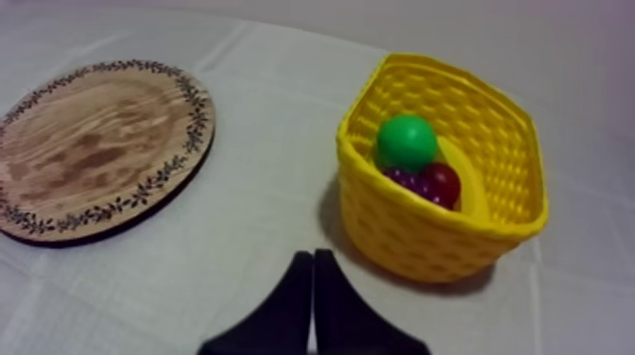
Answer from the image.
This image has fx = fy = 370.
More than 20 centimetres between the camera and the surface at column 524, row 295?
yes
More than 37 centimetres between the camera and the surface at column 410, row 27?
yes
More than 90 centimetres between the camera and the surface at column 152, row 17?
no
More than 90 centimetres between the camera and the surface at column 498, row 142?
no
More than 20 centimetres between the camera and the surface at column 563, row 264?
yes
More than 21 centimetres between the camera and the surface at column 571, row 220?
yes
